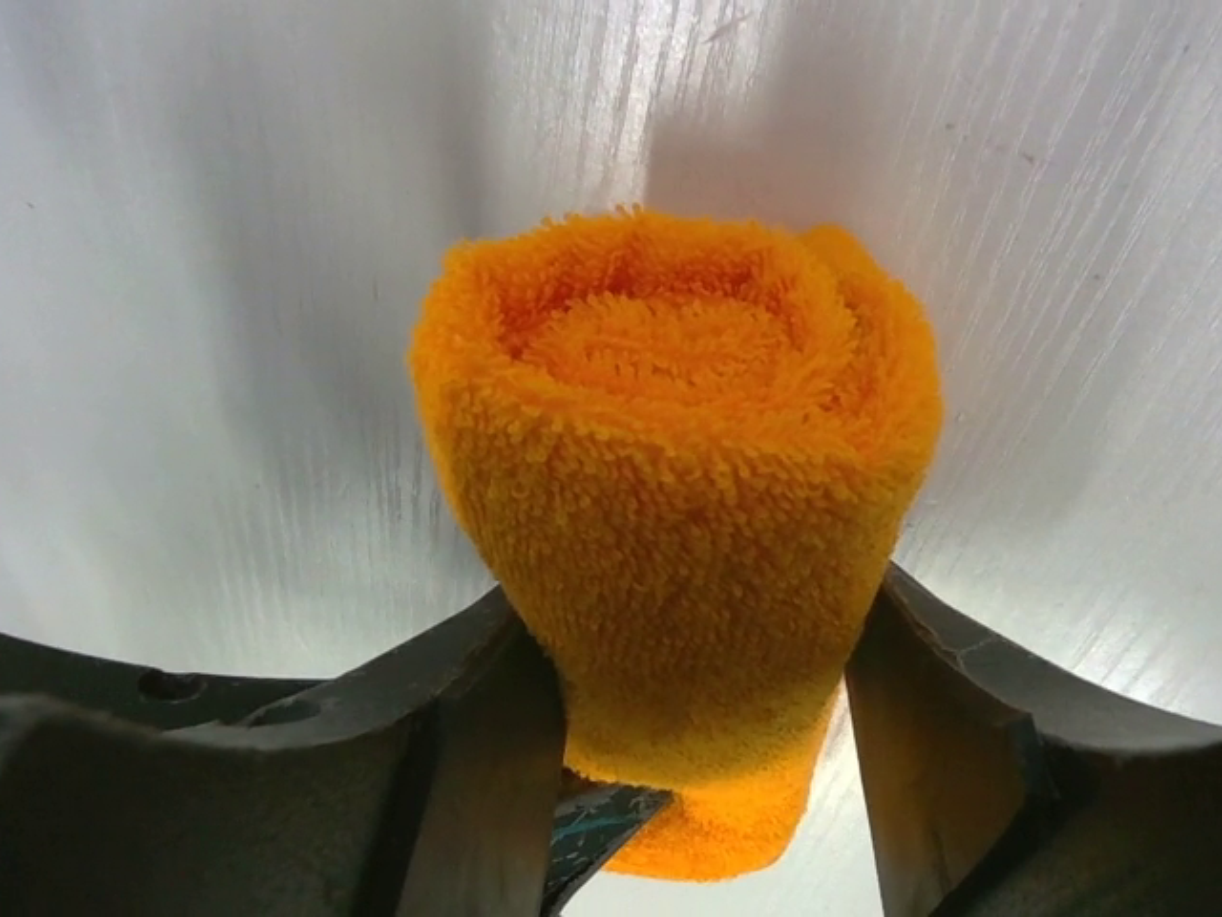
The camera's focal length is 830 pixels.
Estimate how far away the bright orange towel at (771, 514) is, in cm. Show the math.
True size ≈ 5.2 cm
Edges: (503, 583), (923, 476)
Size in the image = √((923 - 503)² + (583 - 476)²) = 433 px
Distance from the camera = focal length · true size / size in the image = 830 · 5.2 / 433 = 10.0 cm
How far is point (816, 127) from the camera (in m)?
0.108
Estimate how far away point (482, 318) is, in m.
0.095
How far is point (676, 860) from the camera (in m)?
0.167
